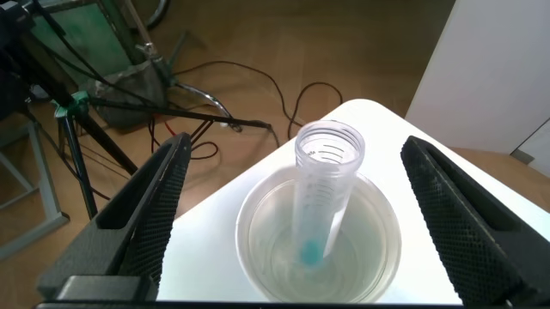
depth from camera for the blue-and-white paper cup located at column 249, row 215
140 mm
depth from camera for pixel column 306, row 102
1347 mm
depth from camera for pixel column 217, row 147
1226 mm
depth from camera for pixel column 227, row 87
1483 mm
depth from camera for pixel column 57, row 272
63 mm
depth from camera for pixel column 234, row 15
1892 mm
